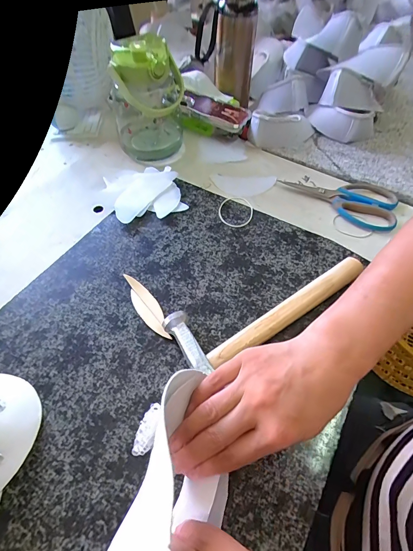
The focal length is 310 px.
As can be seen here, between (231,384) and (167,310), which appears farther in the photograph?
(167,310)

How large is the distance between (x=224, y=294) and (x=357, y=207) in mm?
274

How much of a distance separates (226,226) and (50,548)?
380 mm

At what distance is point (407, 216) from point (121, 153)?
0.495 metres

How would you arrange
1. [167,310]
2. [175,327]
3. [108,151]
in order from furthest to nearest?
1. [108,151]
2. [167,310]
3. [175,327]

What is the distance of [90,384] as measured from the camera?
12.44 inches

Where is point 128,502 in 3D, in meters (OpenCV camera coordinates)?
(-0.065, 0.190, 0.260)

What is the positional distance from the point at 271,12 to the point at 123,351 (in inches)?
49.75

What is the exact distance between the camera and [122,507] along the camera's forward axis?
258 millimetres

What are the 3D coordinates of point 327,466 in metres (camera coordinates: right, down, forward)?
(0.107, 0.169, 0.274)

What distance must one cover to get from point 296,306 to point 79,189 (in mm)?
397

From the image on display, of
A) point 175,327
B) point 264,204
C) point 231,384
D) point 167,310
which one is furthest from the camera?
point 264,204

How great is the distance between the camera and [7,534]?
0.807ft

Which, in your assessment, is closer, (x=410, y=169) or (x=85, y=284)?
(x=85, y=284)

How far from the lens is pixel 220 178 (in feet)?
1.774

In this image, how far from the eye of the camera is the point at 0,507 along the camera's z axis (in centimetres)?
25.7

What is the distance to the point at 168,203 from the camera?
468 mm

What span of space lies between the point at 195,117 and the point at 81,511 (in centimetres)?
61.2

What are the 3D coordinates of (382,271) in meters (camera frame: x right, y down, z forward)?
(0.151, -0.004, 0.266)

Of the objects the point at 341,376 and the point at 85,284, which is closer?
the point at 341,376

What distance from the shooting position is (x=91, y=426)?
29.3 cm

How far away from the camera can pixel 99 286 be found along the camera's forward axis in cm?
38.6

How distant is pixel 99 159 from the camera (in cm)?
57.4
